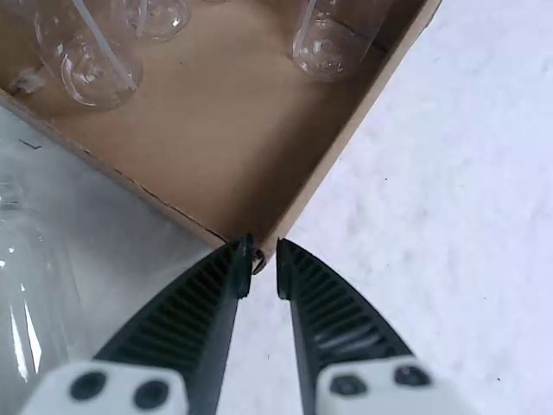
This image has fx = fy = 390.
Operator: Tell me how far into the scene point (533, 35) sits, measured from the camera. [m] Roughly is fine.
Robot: 0.27 meters.
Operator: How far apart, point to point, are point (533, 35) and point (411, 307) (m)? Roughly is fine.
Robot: 0.21 meters.
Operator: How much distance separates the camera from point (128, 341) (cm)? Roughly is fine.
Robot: 9 centimeters.
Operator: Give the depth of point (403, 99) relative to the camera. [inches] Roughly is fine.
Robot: 9 inches.
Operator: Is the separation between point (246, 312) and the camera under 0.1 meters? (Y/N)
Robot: N.
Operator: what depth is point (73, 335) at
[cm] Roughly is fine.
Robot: 17 centimeters.
